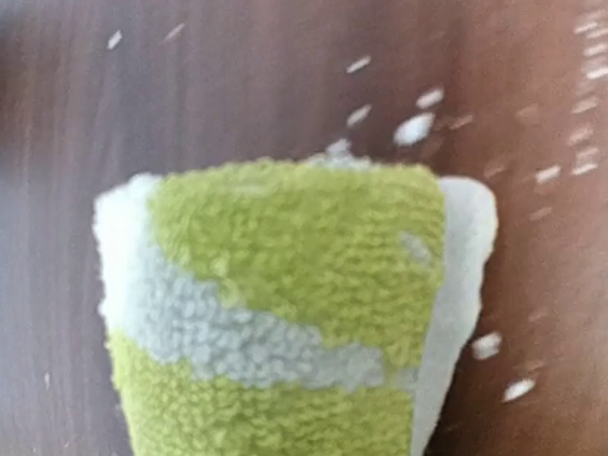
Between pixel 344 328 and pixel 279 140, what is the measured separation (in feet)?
0.197

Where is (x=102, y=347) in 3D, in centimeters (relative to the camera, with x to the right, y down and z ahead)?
(-6.3, 3.7, 14.4)

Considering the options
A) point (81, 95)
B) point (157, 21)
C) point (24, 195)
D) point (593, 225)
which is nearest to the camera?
point (593, 225)

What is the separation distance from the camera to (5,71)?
0.166 meters

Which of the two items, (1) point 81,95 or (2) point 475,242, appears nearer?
(2) point 475,242

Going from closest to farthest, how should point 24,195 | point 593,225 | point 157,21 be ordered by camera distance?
point 593,225
point 157,21
point 24,195

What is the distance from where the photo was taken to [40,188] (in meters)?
0.156

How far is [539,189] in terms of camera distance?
0.244 ft

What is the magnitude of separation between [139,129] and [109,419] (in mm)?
96

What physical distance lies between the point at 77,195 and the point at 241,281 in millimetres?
118

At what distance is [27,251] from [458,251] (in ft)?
0.526

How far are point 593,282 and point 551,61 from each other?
0.036 meters

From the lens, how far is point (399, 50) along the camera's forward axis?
85 millimetres

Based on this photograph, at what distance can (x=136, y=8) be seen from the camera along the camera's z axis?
120mm

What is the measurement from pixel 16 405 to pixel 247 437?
20.6 cm

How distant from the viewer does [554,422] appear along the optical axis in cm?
7.5

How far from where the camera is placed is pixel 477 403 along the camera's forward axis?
0.273 ft

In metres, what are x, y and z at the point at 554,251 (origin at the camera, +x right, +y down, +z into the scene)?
(0.041, 0.004, 0.074)

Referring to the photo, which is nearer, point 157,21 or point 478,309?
point 478,309

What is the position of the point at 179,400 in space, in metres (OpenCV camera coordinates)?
(-0.012, 0.017, 0.046)

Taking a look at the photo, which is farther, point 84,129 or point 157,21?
point 84,129

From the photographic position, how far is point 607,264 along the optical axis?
0.069 metres

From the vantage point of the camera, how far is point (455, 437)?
86mm
